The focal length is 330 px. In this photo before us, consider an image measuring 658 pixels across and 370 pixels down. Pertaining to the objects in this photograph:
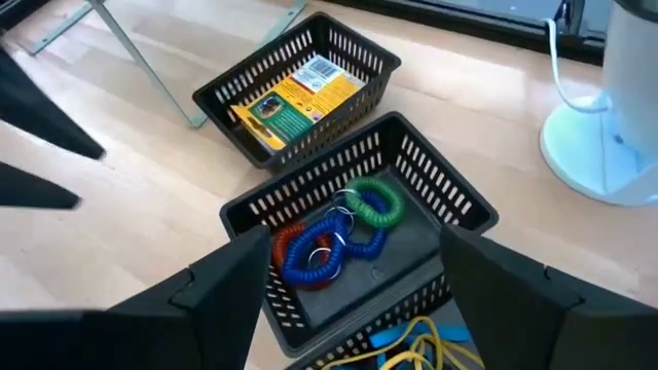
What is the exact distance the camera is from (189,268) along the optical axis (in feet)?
0.237

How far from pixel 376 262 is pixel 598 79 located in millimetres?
279

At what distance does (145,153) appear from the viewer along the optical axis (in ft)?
1.131

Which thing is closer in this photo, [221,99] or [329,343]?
[329,343]

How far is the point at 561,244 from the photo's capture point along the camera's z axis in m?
0.251

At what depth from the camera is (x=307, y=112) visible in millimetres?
312

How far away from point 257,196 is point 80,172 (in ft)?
0.746

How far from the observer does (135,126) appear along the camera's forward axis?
365 mm

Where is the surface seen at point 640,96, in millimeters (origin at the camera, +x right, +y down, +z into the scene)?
(184, -51, 196)

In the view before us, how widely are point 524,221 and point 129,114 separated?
1.349ft

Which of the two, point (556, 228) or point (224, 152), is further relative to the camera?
point (224, 152)

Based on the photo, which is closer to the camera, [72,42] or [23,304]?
[23,304]

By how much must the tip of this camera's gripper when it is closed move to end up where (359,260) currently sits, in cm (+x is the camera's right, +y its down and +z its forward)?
(1.4, 4.2, 15.2)

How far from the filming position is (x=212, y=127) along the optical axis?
35.1cm

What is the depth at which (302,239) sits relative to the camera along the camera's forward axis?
25.5 centimetres

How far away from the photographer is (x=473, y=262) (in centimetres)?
8.7

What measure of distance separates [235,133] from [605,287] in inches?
12.44

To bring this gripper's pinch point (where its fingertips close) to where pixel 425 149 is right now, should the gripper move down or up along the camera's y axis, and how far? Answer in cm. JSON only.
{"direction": "up", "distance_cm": 4.3}

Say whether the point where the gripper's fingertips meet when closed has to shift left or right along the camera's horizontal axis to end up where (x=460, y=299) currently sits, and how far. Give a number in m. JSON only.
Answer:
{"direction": "right", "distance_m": 0.027}

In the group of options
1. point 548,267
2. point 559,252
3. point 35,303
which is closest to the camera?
point 548,267

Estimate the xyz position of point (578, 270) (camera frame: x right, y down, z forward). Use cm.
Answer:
(18.2, 6.4, 24.0)

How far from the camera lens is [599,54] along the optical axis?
1.046ft

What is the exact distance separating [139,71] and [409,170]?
354 mm

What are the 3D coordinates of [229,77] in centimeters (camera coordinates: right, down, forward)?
(-9.1, -9.7, 30.9)

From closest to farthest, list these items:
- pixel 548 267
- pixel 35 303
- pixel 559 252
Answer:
pixel 548 267 → pixel 559 252 → pixel 35 303

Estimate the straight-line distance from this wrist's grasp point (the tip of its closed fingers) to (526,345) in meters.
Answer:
0.053

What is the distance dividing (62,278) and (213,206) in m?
0.141
